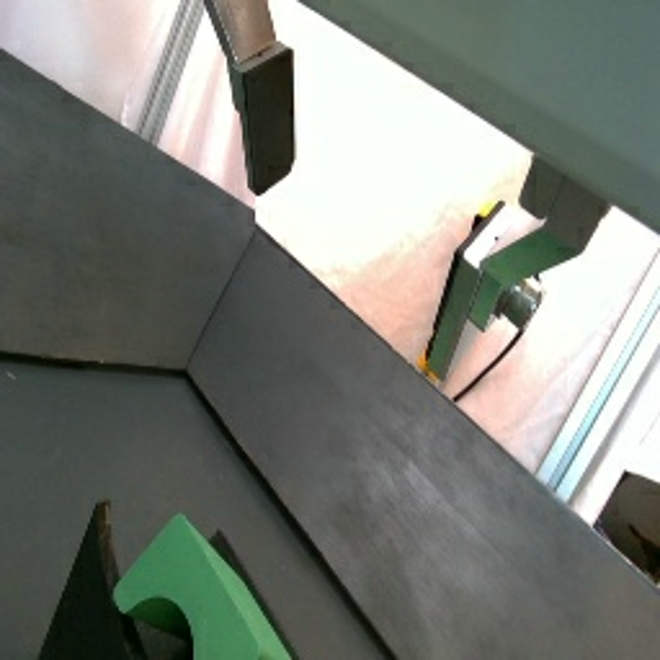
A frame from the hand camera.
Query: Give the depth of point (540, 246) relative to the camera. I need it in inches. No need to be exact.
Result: It's about 3 inches away.
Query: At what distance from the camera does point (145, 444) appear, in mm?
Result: It's 361 millimeters away.
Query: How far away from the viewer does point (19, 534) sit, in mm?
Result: Depth: 236 millimeters.
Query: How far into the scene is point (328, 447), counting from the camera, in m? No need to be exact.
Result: The depth is 0.43 meters.
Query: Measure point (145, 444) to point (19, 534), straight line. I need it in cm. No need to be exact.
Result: Just about 13 centimeters.
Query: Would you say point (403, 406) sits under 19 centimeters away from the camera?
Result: no
